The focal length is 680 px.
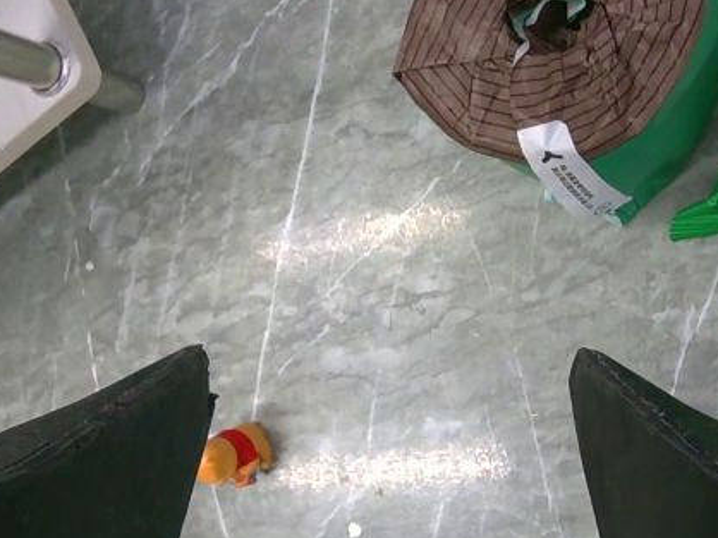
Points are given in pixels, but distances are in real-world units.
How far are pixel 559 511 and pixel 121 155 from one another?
0.346 metres

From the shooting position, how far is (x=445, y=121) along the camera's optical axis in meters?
0.262

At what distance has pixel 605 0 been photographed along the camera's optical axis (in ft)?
0.768

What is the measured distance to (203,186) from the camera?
429mm

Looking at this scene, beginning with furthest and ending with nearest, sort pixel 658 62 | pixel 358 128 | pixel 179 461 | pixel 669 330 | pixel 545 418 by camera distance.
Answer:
pixel 358 128
pixel 545 418
pixel 669 330
pixel 658 62
pixel 179 461

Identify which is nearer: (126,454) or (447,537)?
(126,454)

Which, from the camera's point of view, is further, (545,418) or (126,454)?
(545,418)

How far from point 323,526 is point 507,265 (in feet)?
0.623

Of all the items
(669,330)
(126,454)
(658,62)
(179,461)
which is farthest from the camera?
(669,330)

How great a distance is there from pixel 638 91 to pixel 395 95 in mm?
174

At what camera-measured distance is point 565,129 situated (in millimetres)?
236

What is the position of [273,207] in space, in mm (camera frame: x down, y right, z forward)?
(-37, -50, 410)

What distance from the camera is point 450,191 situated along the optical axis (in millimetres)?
368

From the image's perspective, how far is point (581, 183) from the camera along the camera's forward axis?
248mm

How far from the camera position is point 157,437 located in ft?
0.394

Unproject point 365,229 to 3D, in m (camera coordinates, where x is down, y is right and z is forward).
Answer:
(-0.022, 0.004, 0.388)

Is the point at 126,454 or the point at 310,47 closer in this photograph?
the point at 126,454

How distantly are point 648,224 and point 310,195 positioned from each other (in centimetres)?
18.9

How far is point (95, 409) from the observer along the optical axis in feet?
0.350

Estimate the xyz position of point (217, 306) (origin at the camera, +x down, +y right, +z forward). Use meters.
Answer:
(0.023, -0.087, 0.427)

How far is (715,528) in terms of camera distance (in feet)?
0.242

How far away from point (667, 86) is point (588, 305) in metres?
0.145

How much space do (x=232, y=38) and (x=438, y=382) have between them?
9.48 inches
